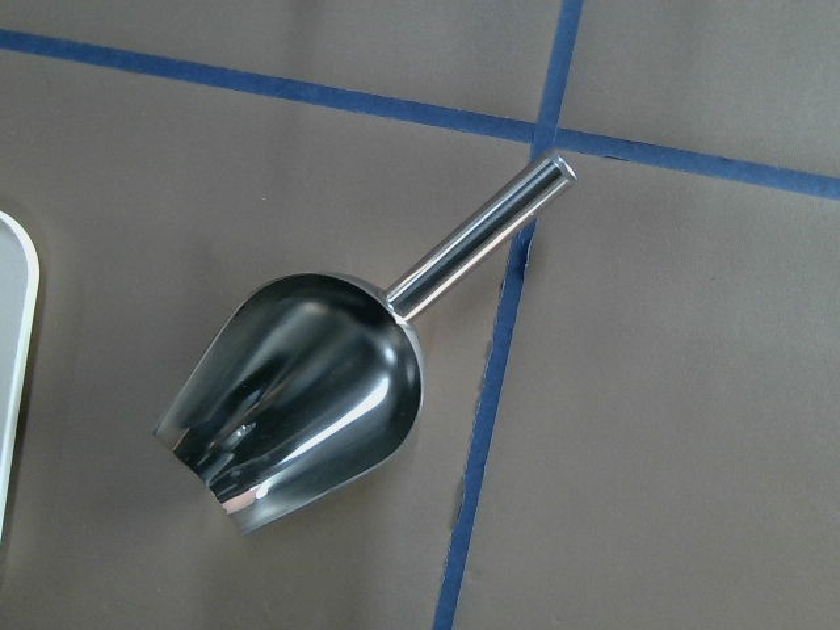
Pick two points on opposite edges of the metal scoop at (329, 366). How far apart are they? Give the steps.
True size ≈ 23.2 cm
Edge pixels: (203, 481), (561, 158)
Apparent size = sqrt((561 - 203)^2 + (481 - 158)^2) = 482 px
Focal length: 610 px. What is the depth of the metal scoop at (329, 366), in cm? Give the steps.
Distance from the camera = focal length * true size / apparent size = 610 * 23.2 / 482 = 29.4 cm
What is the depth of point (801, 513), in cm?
30.4
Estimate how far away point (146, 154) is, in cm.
31.2
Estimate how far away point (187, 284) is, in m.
0.316
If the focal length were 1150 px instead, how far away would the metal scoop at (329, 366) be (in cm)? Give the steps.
Distance from the camera = focal length * true size / apparent size = 1150 * 23.2 / 482 = 55.4 cm
